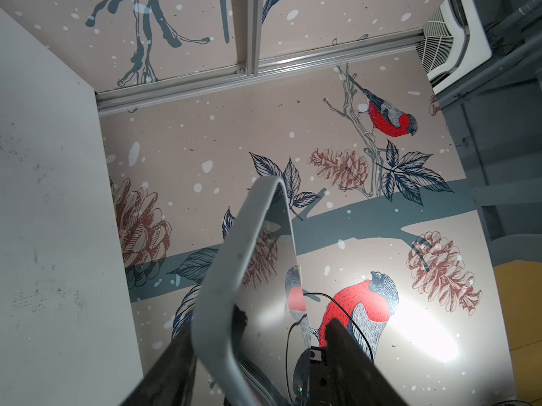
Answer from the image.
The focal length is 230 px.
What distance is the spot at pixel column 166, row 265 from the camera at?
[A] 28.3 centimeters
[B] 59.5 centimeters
[B] 59.5 centimeters
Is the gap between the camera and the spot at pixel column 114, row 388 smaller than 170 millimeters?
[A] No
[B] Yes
[A] No
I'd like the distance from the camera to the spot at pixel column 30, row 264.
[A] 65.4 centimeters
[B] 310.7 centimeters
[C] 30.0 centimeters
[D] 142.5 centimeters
[C] 30.0 centimeters
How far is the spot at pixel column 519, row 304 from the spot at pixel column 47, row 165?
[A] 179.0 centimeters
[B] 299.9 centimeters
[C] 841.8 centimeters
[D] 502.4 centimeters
[A] 179.0 centimeters
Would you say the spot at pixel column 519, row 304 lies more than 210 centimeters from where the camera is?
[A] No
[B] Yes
[A] No
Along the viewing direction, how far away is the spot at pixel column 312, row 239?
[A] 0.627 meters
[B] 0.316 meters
[A] 0.627 meters
